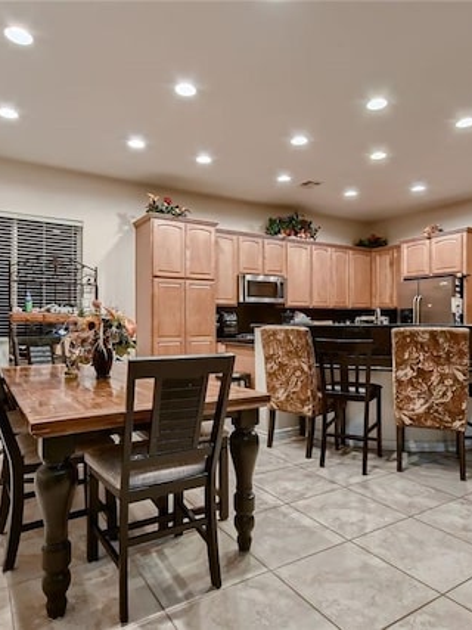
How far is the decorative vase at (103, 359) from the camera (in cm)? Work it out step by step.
Opposite edges: (103, 344), (101, 379)
Actual size ≈ 21.4 cm
Size in pixels = √((103 − 101)² + (379 − 344)²) = 35 px
Focal length ≈ 430 px
Distance = focal length × actual size ÷ size in pixels = 430 × 21.4 ÷ 35 = 262.9 cm
